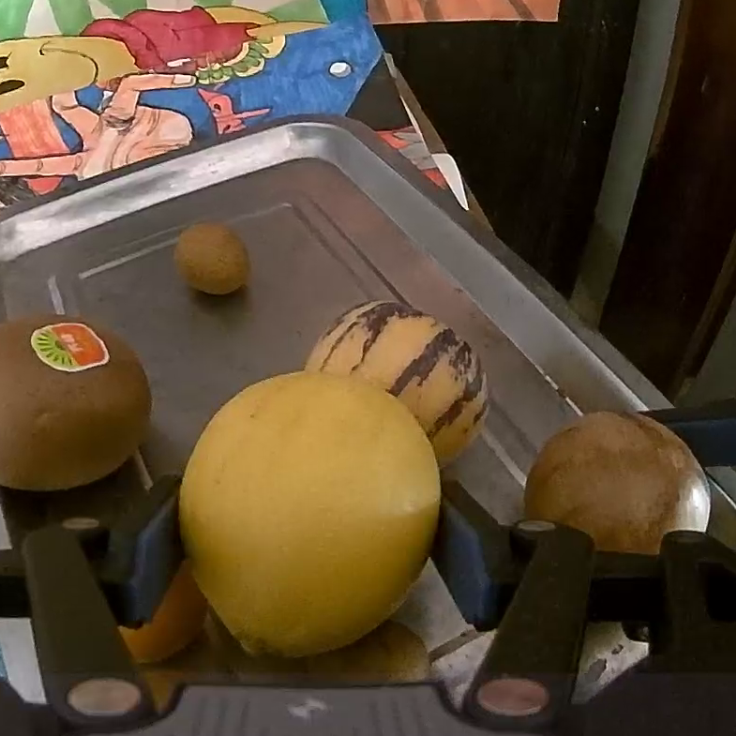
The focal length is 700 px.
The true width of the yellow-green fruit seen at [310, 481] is 51 mm.
